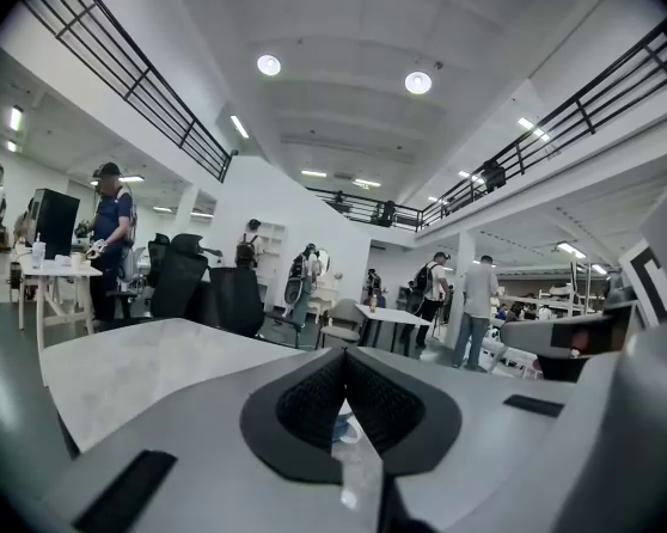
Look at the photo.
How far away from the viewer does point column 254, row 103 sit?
I'd estimate 414.1 cm.
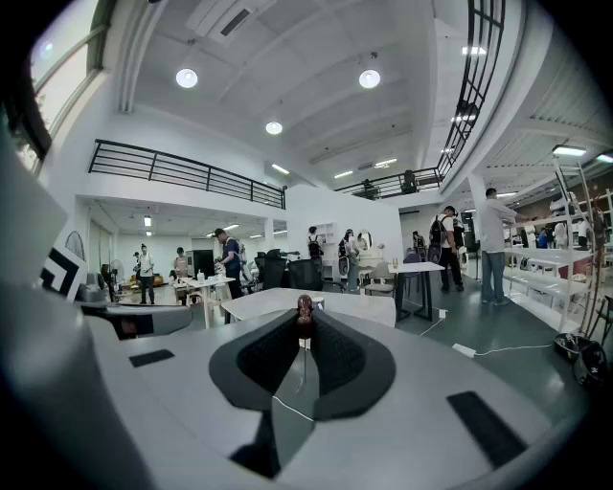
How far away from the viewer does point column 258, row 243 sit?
I'd estimate 935.7 cm.
